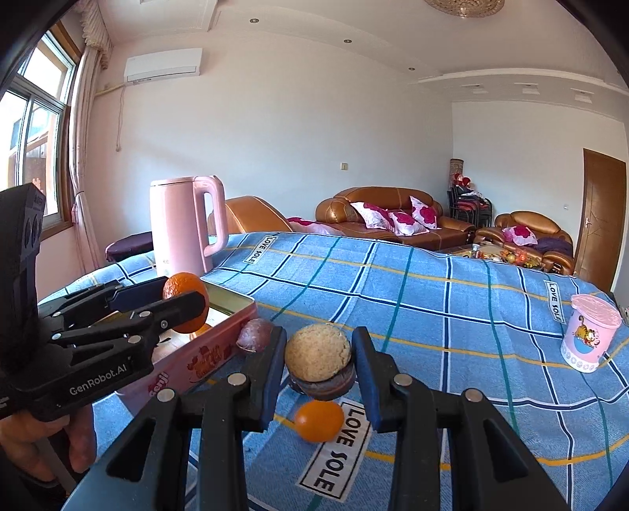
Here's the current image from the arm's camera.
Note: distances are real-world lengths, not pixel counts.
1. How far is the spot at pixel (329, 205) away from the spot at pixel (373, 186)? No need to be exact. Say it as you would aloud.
seventy-one centimetres
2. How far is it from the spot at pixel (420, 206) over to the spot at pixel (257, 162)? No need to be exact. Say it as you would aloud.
two hundred seven centimetres
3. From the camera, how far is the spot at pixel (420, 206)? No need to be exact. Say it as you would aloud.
two hundred eighty-eight centimetres
